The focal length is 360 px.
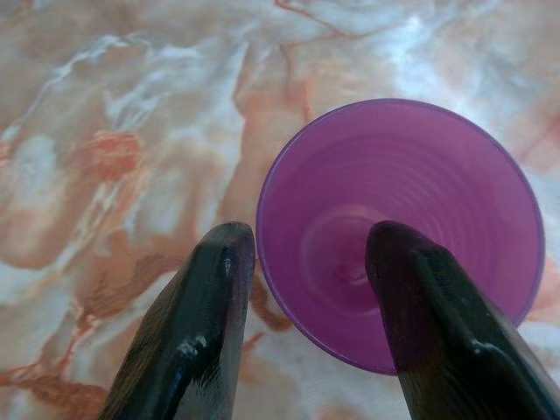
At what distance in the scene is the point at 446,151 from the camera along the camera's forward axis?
0.390 ft

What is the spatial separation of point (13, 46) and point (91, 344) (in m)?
0.260

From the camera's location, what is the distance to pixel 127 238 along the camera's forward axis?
0.622ft

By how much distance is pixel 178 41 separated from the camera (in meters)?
0.258

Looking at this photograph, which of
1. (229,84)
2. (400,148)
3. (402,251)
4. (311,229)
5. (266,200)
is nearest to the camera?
(402,251)

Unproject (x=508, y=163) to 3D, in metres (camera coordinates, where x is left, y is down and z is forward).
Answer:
(-0.073, -0.015, 0.115)

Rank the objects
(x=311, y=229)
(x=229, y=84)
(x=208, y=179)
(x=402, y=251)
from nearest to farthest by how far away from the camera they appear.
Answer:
(x=402, y=251) < (x=311, y=229) < (x=208, y=179) < (x=229, y=84)

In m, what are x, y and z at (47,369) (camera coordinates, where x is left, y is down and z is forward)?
(0.111, 0.075, 0.166)

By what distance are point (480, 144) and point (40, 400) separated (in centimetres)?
21.1

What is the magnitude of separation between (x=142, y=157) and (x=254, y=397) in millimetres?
146

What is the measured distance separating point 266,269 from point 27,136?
0.213 m

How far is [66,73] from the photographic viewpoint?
25.9 cm

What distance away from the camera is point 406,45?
23.0 cm

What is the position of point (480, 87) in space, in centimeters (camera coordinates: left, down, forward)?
(-11.6, -7.2, 20.9)

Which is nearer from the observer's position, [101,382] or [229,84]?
[101,382]

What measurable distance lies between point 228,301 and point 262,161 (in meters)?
0.140

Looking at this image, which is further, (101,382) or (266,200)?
(101,382)

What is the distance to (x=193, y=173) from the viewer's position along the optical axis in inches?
7.92

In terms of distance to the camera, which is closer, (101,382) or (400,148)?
(400,148)

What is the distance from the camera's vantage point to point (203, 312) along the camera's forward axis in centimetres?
6.1

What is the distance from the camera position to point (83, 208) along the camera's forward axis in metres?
0.200

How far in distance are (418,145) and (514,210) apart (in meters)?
0.037

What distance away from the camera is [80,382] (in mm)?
163
